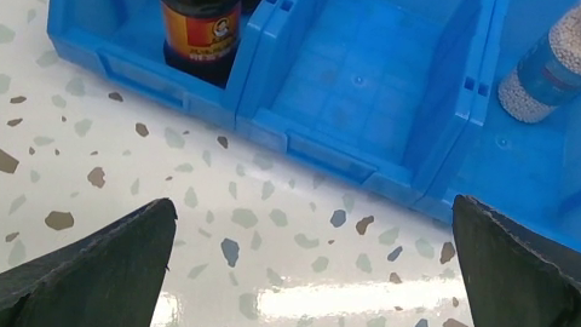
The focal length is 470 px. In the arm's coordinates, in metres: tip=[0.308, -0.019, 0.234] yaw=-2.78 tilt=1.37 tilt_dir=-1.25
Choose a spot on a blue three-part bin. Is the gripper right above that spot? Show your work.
Blue three-part bin: at (390, 24)
Going straight down, the gripper lands at: (262, 312)
Error right in the image ≈ 0.109 m
Error up in the image ≈ 0.286 m
Image right, in the arm's axes = (cos(yaw), sin(yaw)) = (cos(-2.78), sin(-2.78)) = (-0.935, -0.354)
Image up, in the arm's axes = (-sin(yaw), cos(yaw)) = (0.354, -0.935)
Move = error right · image right + error up · image up = 0.109 · (-0.935, -0.354) + 0.286 · (0.354, -0.935) = (-0.001, -0.306) m
Goal = tip + move = (0.308, -0.019) + (-0.001, -0.306) = (0.307, -0.325) m
Distance to move = √((-0.001)² + (-0.306)²) = 0.306 m
Lined up (within 0.02 m)? 0.306 ≥ 0.02, so no
